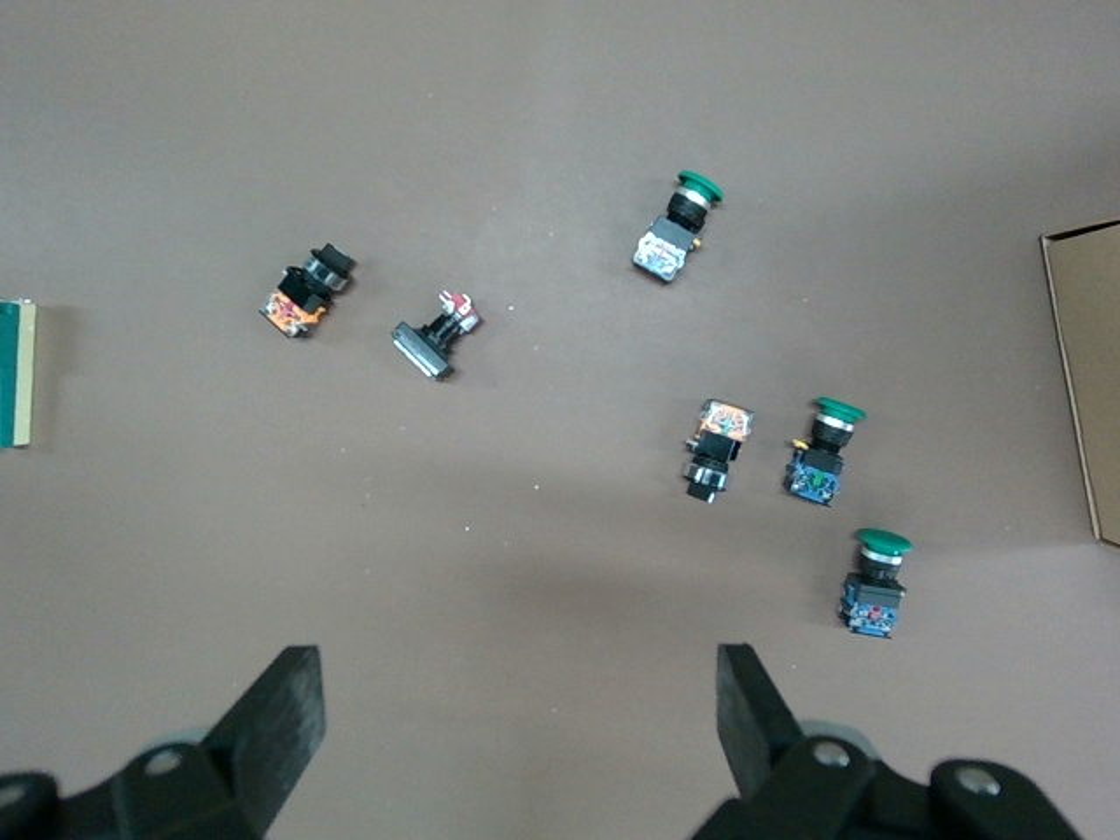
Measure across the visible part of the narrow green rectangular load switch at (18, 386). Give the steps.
Actual span ≈ 11.9 cm
Opposite edges: (18, 301), (18, 445)
Span in the image = 445 − 301 = 144 px
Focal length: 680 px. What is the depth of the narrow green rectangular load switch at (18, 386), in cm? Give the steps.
Distance = focal length × actual span ÷ span in the image = 680 × 11.9 ÷ 144 = 56.2 cm
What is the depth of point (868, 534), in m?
0.52
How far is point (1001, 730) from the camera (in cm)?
54.4
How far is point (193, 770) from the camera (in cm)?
10.6
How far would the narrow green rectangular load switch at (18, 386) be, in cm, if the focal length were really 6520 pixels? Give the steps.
Distance = focal length × actual span ÷ span in the image = 6520 × 11.9 ÷ 144 = 538.8 cm
